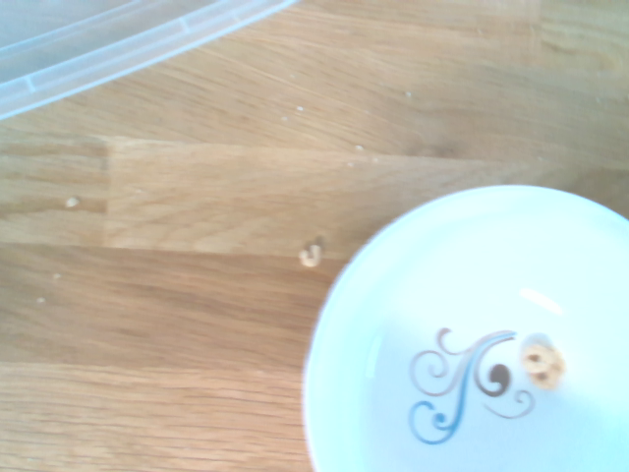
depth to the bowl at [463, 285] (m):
0.259
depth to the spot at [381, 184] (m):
0.277
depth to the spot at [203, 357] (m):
0.259
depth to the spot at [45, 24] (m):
0.278
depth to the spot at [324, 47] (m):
0.287
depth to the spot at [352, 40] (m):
0.289
